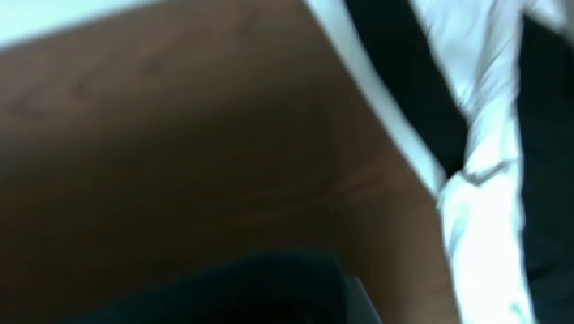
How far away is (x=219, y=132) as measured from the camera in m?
0.542

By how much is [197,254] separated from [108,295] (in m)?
0.118

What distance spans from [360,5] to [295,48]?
9.8cm

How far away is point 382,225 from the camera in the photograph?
0.471 metres

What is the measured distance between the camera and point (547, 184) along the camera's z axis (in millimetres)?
405

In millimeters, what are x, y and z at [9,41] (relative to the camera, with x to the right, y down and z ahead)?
(-396, -174, 639)

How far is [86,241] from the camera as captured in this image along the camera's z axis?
1.794 ft

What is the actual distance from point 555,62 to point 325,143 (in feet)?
0.885

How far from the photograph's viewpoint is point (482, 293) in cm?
38.4

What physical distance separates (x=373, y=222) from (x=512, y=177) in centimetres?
15.5

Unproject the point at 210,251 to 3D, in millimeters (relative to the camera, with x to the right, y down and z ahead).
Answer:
(-88, 105, 509)

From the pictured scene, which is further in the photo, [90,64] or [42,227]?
[90,64]

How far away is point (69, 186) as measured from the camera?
1.872 feet

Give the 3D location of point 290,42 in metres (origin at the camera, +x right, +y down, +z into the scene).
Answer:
(0.005, -0.155, 0.550)

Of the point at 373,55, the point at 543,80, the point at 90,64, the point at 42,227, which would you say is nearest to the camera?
the point at 543,80

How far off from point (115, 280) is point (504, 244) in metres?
0.437

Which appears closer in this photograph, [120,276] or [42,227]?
[120,276]

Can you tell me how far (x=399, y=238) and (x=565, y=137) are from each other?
20.2 cm

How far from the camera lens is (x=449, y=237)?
41.4 cm

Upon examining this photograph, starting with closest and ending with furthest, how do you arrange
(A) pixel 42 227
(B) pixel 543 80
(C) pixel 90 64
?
1. (B) pixel 543 80
2. (A) pixel 42 227
3. (C) pixel 90 64

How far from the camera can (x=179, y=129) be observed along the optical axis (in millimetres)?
555

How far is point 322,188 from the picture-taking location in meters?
0.496
